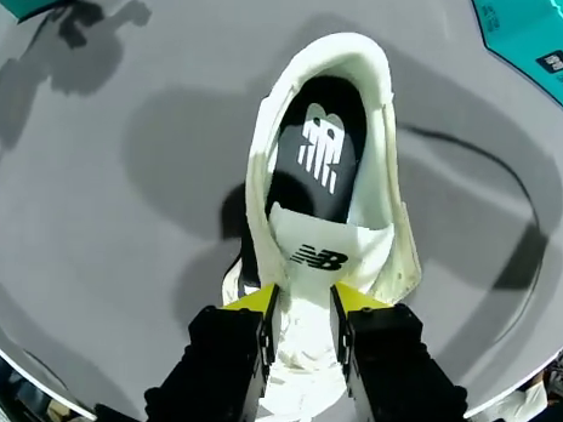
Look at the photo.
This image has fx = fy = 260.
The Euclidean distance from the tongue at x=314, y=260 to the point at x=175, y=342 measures 19.3cm.
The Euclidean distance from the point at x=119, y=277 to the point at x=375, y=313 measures 23.3cm.
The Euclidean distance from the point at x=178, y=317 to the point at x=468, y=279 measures 31.7cm.
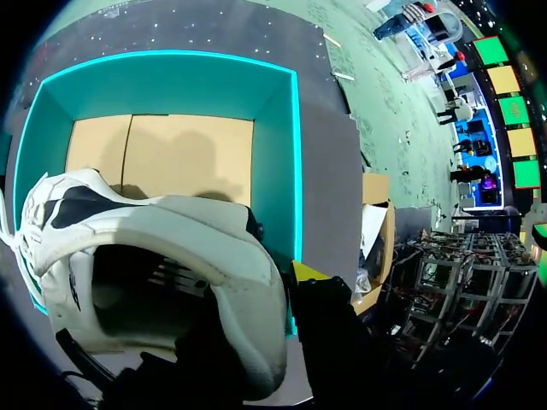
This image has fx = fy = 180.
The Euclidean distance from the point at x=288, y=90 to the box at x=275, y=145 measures 6.5cm.
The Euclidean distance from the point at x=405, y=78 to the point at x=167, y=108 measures 423.2cm.
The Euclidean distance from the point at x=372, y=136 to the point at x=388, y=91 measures 112.6cm.
